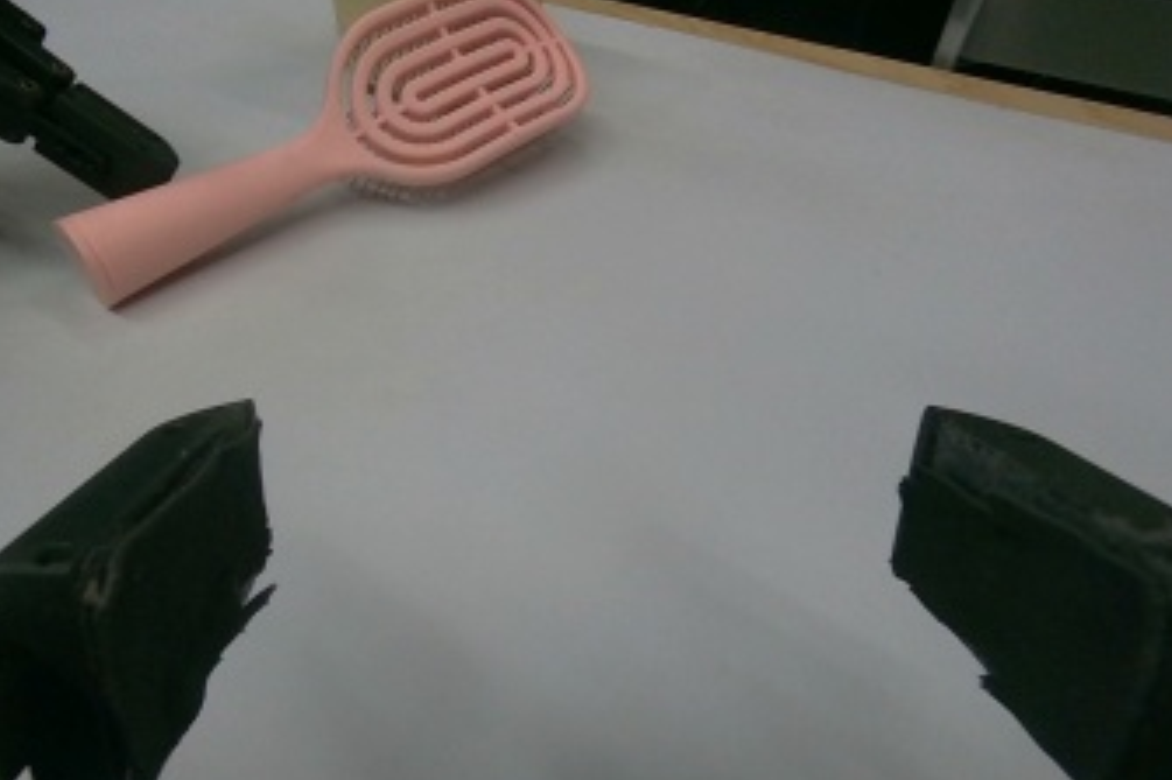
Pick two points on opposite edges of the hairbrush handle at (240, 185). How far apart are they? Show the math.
Physical size ≈ 10.1 cm
Edge pixels: (81, 265), (334, 138)
Size in the image = √((334 − 81)² + (265 − 138)²) = 283 px
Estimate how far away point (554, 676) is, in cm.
15.9
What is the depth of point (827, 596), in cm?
17.2
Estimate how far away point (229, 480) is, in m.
0.08
